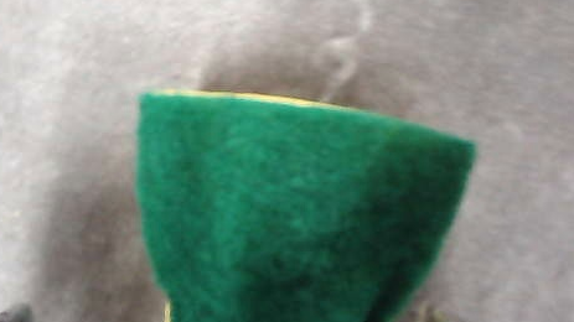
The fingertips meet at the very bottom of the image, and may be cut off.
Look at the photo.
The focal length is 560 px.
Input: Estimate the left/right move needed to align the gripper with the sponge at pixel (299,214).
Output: Right 1.3 cm
